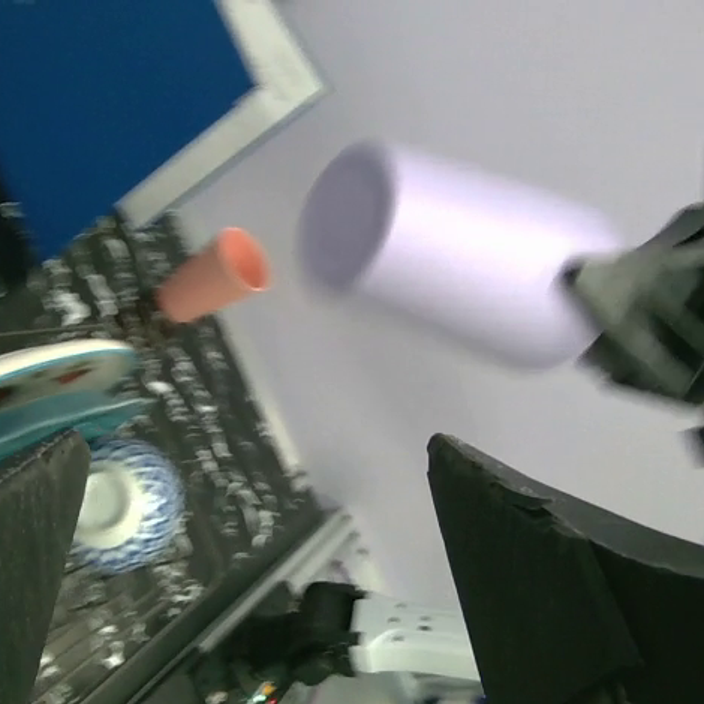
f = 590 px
The blue-white patterned bowl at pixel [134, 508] lies roughly 341 millimetres from the fingertips.
